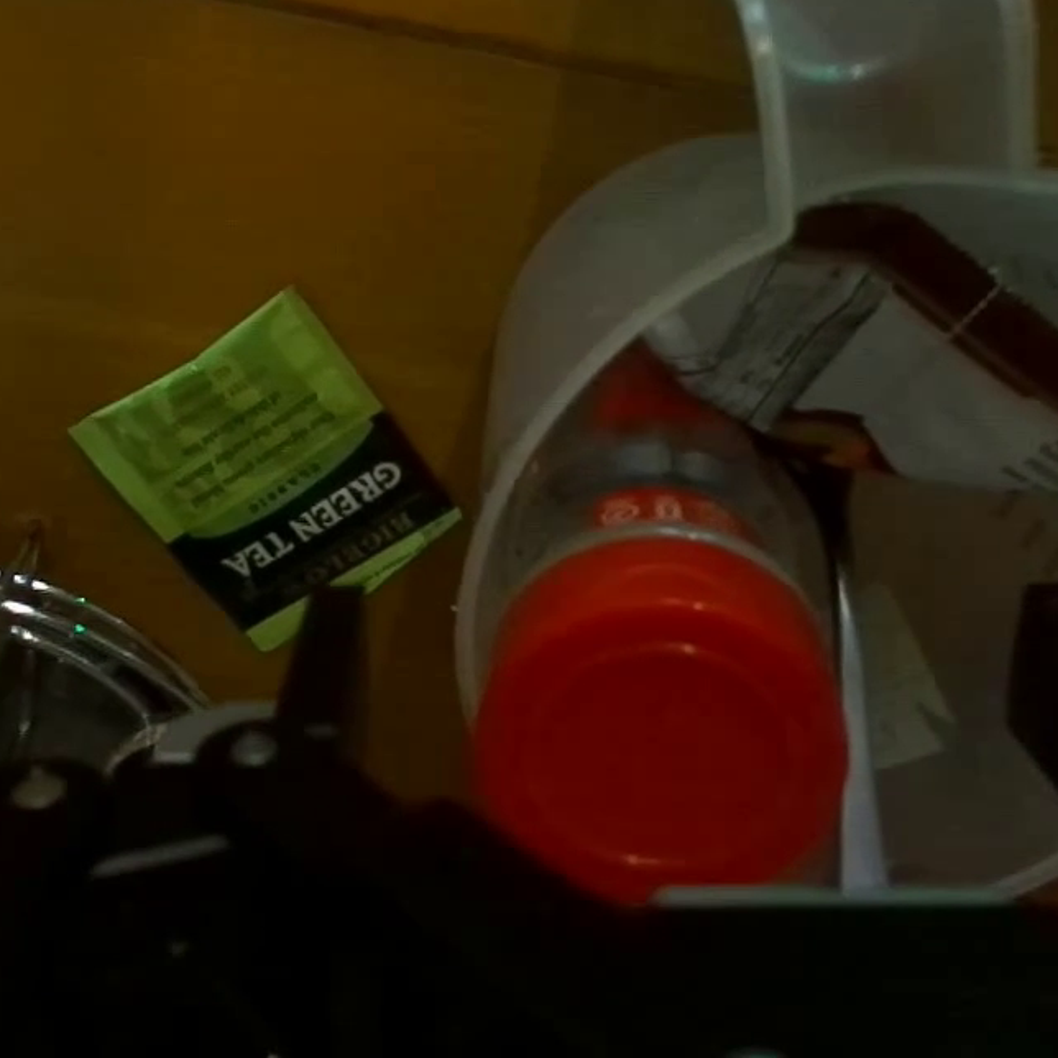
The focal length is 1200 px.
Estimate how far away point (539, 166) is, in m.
0.273
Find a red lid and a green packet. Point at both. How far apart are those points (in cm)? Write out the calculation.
Red lid: at (662, 751), depth ≈ 16.8 cm
Green packet: at (253, 452), depth ≈ 29.6 cm
Difference across the image ≈ 9.1 cm
Depth difference = 29.6 - 16.8 = 12.8 cm
Straight-line distance = sqrt(difference across the image^2 + depth difference^2) = sqrt(9.1^2 + 12.8^2) = 15.7 cm
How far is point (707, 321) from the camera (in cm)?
20.9
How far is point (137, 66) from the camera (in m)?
0.261
